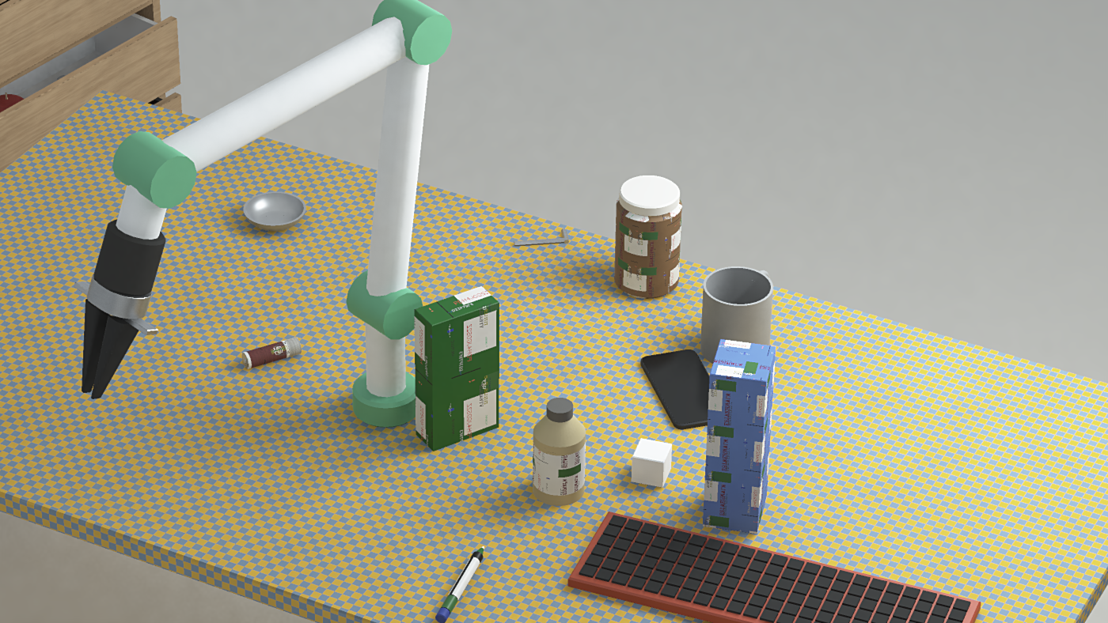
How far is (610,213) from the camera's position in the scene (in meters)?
5.553

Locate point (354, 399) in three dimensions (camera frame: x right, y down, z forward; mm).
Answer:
(-234, 104, 3980)

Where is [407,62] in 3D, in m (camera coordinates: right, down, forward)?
(-0.162, -0.276, 3.746)

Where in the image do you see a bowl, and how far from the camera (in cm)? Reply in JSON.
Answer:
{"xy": [275, 210], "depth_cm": 435.3}

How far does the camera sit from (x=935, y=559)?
378.9 centimetres

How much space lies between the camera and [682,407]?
400.5 cm

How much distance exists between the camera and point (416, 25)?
12.167 feet

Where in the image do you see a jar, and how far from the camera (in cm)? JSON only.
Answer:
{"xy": [647, 236], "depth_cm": 414.7}

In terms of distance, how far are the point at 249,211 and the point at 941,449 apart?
966 millimetres

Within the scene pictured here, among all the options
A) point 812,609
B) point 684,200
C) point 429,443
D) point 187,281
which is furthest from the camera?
point 684,200

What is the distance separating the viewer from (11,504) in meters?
3.869

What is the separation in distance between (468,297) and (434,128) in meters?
1.904

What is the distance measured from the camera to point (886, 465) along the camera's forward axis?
3931 millimetres

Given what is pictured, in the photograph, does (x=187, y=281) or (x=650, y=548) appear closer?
(x=650, y=548)

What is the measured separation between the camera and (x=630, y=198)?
4141 mm

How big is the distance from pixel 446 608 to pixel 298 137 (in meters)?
2.160

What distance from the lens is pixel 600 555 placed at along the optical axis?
3761 mm

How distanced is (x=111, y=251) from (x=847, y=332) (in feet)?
3.322

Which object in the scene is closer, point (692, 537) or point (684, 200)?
point (692, 537)
